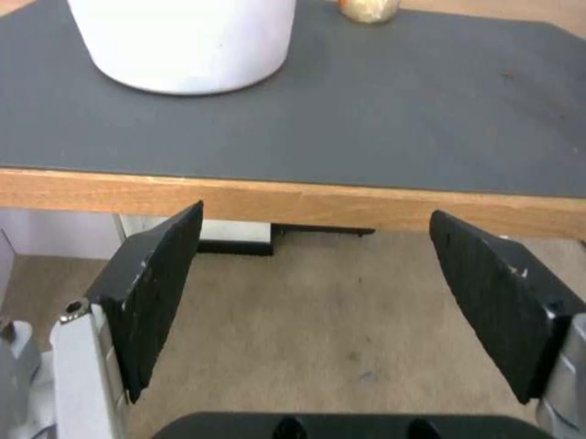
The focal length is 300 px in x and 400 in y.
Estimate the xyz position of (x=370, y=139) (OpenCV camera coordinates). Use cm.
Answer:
(6.1, -4.8, 23.2)

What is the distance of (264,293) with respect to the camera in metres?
1.037

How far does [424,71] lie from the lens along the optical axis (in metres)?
0.323

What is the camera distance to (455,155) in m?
0.228

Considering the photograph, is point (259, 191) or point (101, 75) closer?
point (259, 191)

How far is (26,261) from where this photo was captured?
110.3 centimetres

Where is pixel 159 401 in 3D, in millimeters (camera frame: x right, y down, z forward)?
(-367, 371, 818)

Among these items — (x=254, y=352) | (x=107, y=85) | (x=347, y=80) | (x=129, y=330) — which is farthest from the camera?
(x=254, y=352)

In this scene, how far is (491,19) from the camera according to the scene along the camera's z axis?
1.583ft

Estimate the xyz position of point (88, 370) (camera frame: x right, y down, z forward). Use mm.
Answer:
(-43, 24, 63)

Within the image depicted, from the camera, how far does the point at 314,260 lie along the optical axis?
1154mm

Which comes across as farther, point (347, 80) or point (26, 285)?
point (26, 285)

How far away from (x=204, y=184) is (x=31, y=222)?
1233 millimetres

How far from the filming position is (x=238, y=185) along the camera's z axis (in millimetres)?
192

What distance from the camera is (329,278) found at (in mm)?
1102

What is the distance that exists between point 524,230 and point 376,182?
111 mm

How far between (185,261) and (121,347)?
3.8cm

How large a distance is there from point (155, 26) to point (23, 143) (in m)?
0.105

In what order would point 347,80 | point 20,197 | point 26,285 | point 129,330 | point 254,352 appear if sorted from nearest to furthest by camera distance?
point 129,330 → point 20,197 → point 347,80 → point 254,352 → point 26,285

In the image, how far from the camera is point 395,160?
0.713 feet

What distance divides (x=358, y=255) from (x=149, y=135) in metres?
1.051

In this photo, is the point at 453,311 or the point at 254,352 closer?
the point at 254,352

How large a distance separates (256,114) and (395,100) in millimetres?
131
